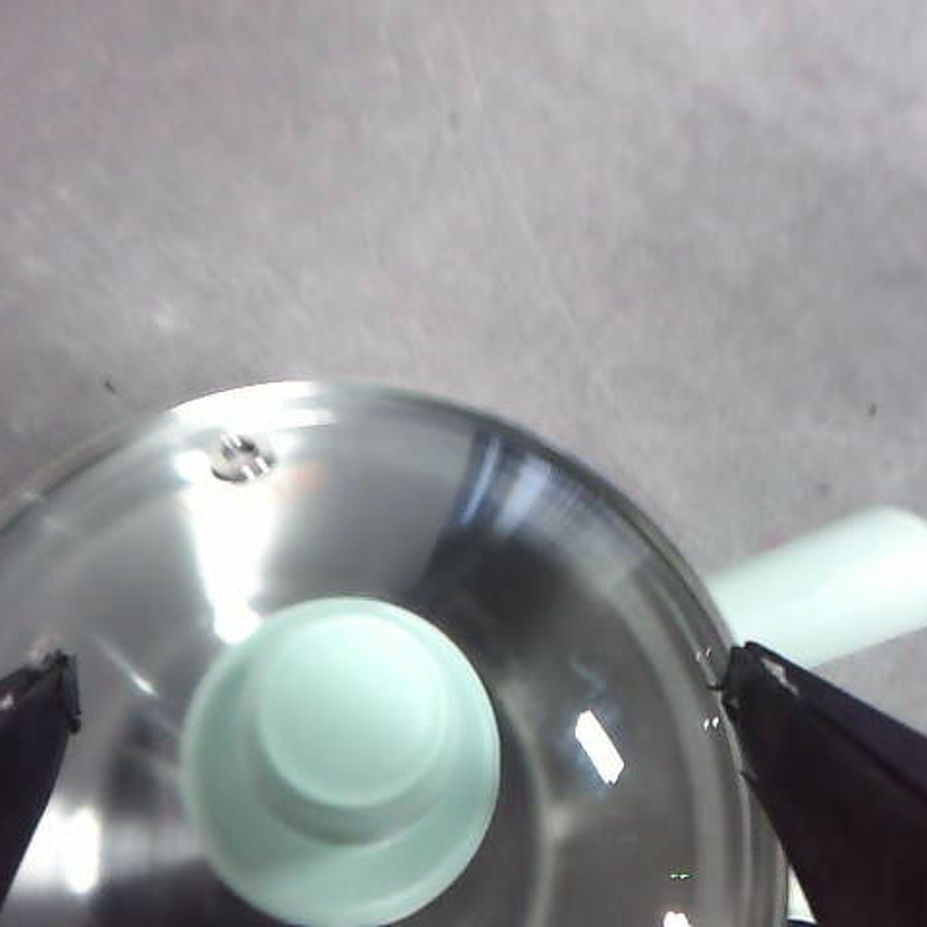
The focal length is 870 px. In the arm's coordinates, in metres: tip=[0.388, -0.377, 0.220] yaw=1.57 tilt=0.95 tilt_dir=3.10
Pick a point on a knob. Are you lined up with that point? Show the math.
Knob: at (342, 754)
Going straight down, the gripper lands at: (411, 675)
Gap right in the picture ≈ -0.009 m
Gap up in the picture ≈ -0.011 m
Picture right, in the arm's axes = (cos(yaw), sin(yaw)) = (cos(1.57), sin(1.57)) = (0.001, 1.000)
Picture up, in the arm's axes = (-sin(yaw), cos(yaw)) = (-1.000, 0.001)
Move = gap right × picture right + gap up × picture up = -0.009 × (0.001, 1.000) + (-0.011) × (-1.000, 0.001) = (0.011, -0.009) m
New position = tip + move = (0.388, -0.377) + (0.011, -0.009) = (0.399, -0.386) m
Distance to move = √(0.011² + (-0.009)²) = 0.014 m
Lined up (within 0.02 m)? 0.014 < 0.02, so yes
